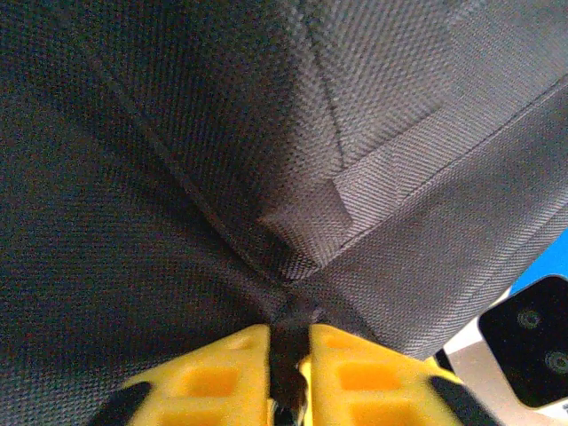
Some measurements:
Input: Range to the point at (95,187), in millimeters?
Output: 82
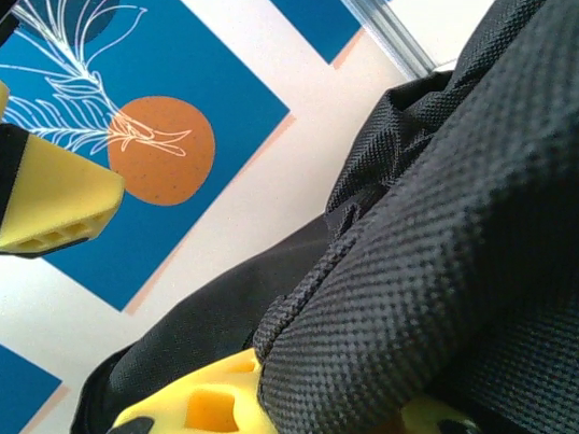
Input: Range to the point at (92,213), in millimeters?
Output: 184
